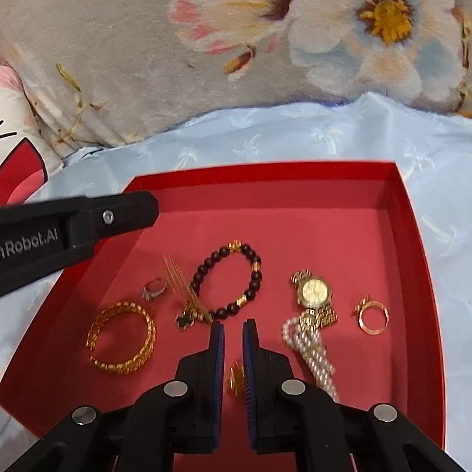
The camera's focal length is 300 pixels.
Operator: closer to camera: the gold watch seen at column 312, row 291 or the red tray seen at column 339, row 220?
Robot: The gold watch, I think.
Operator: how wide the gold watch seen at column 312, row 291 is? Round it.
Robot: 2 cm
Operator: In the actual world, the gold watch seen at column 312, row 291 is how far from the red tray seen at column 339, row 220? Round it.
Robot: Around 9 cm, point to point.
